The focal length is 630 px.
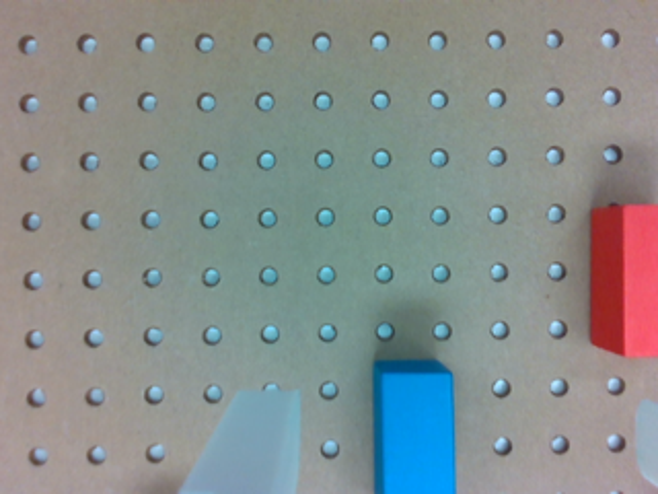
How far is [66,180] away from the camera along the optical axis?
0.900ft

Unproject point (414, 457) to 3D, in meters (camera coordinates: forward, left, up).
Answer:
(0.248, -0.033, -0.083)

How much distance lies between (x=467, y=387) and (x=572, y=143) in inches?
4.60

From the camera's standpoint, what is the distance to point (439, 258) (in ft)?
0.910

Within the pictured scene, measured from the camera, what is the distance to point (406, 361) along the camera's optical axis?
27.5 centimetres

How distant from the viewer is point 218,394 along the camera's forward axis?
0.277 m

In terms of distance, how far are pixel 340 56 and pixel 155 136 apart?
8.8cm

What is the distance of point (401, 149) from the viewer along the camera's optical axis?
27.7 cm

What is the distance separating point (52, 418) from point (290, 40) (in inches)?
7.62

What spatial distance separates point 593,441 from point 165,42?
25.5cm

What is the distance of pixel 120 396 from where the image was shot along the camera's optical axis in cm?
27.5

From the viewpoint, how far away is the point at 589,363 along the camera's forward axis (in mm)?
279

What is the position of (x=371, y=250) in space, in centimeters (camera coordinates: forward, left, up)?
(27.7, -1.8, -0.2)

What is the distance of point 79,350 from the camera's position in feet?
0.900

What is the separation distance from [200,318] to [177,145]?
0.249ft

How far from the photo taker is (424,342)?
277 mm

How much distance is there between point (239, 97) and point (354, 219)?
0.073m

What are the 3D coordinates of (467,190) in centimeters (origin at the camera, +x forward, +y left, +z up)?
(27.7, -6.0, 2.4)
